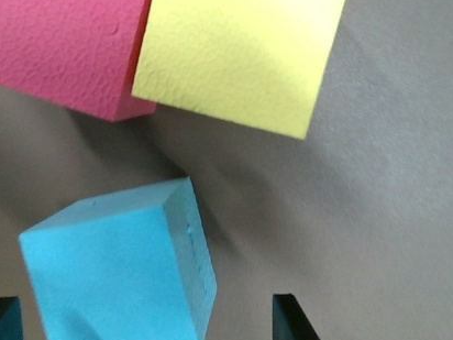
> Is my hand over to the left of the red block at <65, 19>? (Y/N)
N.
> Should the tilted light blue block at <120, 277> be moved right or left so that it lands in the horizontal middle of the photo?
Right.
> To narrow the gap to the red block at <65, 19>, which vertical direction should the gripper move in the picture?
Up.
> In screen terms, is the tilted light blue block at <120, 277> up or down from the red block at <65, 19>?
Down.
